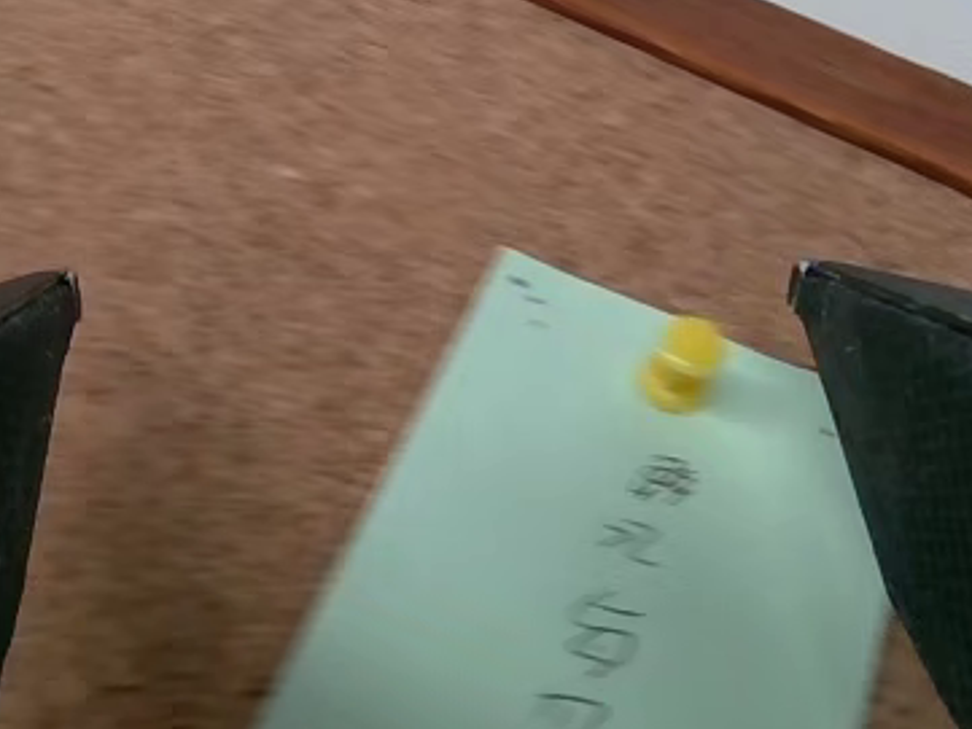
Compute the depth of the green note at x=615, y=625 in camera coordinates.

10.3 cm

For the log: distance between the green note at x=615, y=625 and the yellow pushpin at x=682, y=364?

2.7 cm

How long do you think the yellow pushpin at x=682, y=364 is?

1.1 cm

